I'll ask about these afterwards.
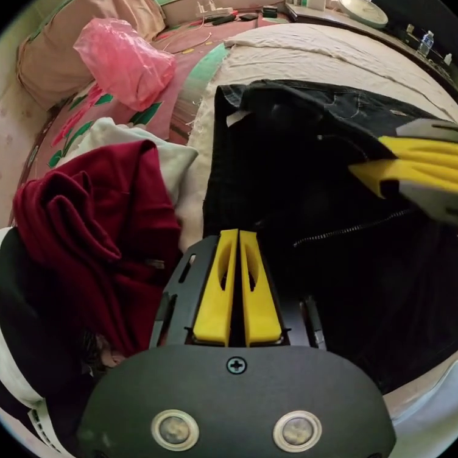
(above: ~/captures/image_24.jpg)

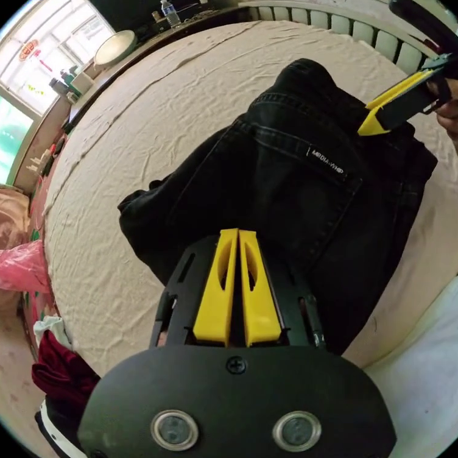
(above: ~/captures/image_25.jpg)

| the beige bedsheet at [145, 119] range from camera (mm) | 390 |
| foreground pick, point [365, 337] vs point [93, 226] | point [365, 337] |
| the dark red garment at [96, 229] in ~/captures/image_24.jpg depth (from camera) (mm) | 159 |
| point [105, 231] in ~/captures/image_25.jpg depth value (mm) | 329 |
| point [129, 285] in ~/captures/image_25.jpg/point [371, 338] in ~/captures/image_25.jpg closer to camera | point [371, 338] in ~/captures/image_25.jpg |
